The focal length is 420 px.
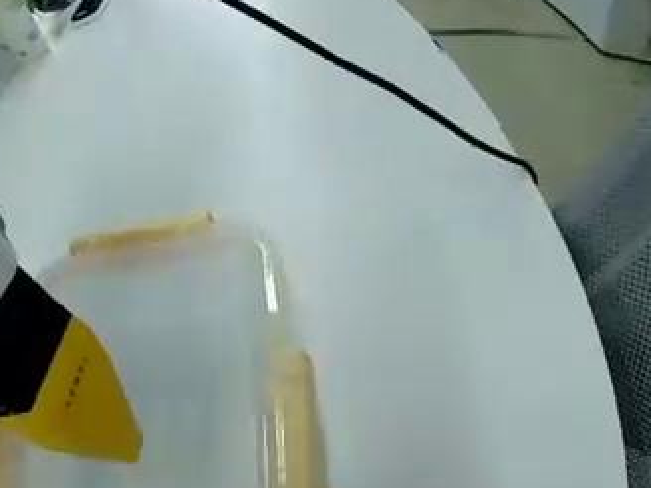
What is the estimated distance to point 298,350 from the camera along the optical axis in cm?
20.2

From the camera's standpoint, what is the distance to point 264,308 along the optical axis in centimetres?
21.5

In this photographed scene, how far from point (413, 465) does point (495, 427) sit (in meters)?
0.044

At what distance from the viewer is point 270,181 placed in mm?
265

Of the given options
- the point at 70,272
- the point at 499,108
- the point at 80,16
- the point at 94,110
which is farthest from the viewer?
the point at 499,108

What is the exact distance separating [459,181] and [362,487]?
0.184m

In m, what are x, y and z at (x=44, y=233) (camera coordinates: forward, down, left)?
(0.259, -0.014, 0.202)

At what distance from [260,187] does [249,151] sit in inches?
1.40

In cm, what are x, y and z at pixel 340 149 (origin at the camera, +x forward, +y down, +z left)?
(27.6, -6.2, -1.2)

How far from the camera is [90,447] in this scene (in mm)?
77

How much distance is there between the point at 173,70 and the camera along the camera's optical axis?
0.359m

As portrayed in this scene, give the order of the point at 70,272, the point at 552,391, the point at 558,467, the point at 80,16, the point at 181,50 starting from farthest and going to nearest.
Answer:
the point at 80,16 > the point at 181,50 > the point at 70,272 > the point at 552,391 > the point at 558,467

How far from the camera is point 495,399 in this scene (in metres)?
0.183

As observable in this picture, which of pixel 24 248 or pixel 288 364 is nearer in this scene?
pixel 288 364

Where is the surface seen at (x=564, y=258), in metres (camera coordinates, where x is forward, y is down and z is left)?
(0.224, 0.003, -0.146)

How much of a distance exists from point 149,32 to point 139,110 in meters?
0.168

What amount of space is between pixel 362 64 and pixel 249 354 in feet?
0.838

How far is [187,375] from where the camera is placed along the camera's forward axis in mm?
196

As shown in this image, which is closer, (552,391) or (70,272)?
(552,391)

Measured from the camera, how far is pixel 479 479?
0.532 feet

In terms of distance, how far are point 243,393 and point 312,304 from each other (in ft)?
0.188

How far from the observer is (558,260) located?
0.223m

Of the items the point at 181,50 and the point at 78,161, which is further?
the point at 181,50
